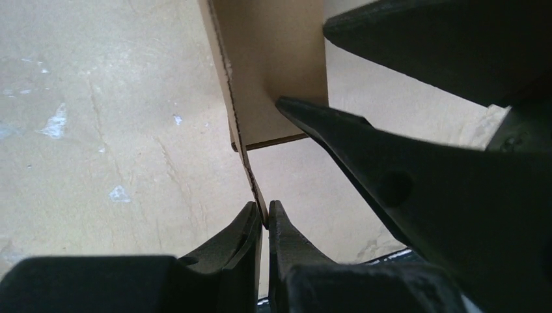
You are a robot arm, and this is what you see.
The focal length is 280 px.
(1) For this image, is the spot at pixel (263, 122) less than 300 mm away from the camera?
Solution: yes
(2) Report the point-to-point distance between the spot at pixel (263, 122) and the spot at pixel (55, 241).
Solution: They're about 238 mm apart.
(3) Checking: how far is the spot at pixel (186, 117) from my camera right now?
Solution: Around 220 mm.
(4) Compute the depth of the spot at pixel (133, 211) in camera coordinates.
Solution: Estimated at 247 mm.
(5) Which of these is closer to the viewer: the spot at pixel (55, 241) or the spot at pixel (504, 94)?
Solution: the spot at pixel (504, 94)
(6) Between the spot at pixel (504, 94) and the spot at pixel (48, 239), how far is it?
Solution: Somewhere around 330 mm.
